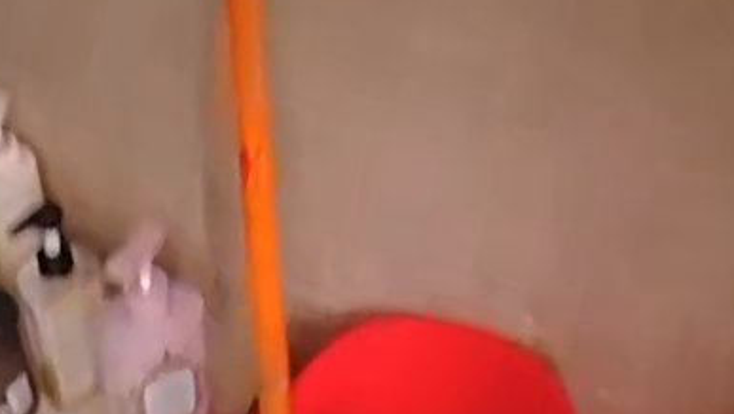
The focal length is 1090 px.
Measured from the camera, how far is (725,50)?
0.716m

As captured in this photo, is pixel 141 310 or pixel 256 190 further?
pixel 141 310

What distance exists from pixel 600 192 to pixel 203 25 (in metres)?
0.351

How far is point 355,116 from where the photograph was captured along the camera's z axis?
81.2cm

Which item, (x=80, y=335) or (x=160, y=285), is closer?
(x=160, y=285)

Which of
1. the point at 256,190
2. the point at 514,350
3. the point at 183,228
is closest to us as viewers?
the point at 256,190

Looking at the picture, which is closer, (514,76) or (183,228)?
(514,76)

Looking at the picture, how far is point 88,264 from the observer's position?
0.950m

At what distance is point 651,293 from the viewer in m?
0.860

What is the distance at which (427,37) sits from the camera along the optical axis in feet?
2.536

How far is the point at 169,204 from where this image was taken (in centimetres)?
105.9

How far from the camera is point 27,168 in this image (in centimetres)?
98.9

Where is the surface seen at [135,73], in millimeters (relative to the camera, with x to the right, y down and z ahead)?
(-211, -122, 979)

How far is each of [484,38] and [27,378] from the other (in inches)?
21.12

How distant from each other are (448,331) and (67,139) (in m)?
0.412

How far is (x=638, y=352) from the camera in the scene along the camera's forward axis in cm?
89.5

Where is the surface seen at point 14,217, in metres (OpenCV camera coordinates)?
(-0.335, 0.011, 1.015)

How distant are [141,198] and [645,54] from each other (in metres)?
0.536

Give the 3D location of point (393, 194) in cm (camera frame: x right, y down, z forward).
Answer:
(2.0, -1.0, 84.5)

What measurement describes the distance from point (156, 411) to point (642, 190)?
16.48 inches

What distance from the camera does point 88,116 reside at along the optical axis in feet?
3.371

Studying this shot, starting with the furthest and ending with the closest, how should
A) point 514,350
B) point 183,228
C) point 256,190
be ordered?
1. point 183,228
2. point 514,350
3. point 256,190

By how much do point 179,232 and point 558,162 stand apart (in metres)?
0.430
